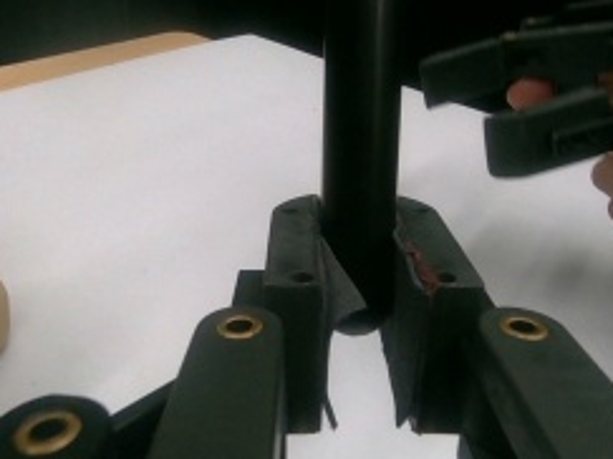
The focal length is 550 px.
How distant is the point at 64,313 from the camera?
0.746 feet

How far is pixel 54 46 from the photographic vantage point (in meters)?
2.016

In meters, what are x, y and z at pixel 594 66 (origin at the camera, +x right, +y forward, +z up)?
(0.124, 0.235, 0.070)

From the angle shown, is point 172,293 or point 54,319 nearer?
point 54,319

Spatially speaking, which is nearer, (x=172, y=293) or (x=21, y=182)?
(x=172, y=293)

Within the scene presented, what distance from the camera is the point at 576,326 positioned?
270mm

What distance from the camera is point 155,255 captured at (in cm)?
26.7

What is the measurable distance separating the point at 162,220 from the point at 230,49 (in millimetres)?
323

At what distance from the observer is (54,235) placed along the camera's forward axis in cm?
26.7

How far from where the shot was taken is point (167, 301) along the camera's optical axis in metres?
0.242

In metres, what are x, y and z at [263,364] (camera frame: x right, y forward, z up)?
(-0.005, 0.065, -0.016)

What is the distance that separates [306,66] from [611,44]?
1.166ft

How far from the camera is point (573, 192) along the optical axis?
1.298 feet

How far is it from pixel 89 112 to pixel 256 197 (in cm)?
15.4

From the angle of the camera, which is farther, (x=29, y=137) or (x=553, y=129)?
(x=29, y=137)

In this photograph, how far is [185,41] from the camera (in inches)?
24.18

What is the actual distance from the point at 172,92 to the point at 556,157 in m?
0.332

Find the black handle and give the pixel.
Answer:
[361, 104]
